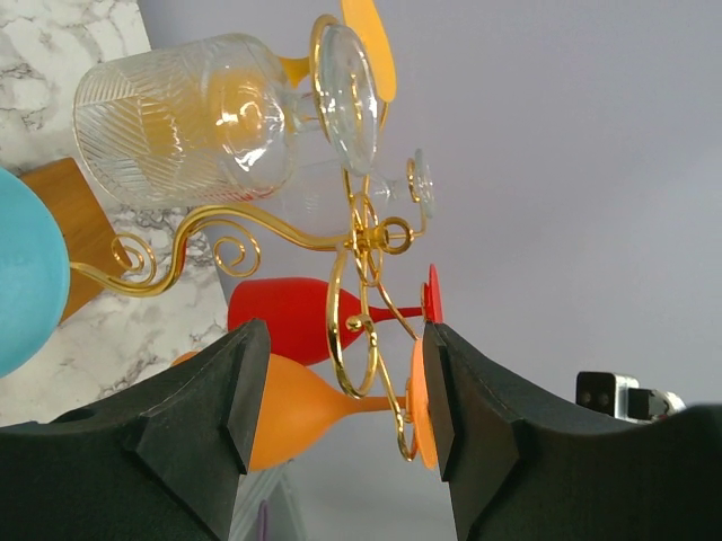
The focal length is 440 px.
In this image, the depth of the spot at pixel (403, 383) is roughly 26 inches.
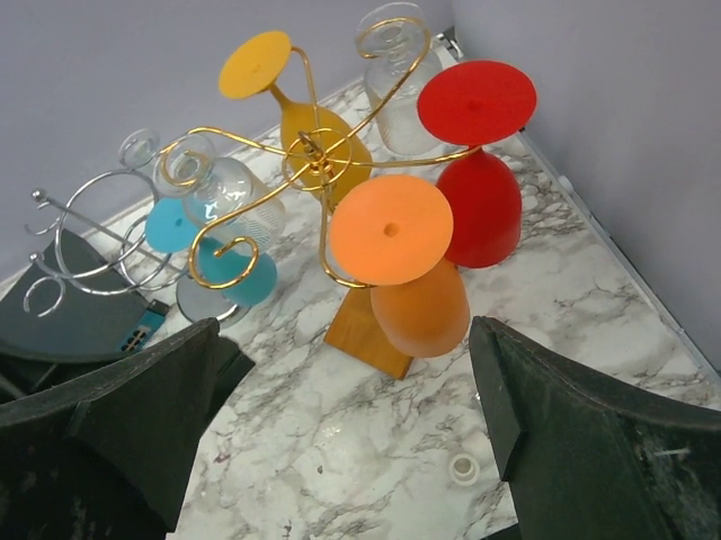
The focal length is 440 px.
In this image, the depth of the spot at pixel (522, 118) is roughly 11 inches.
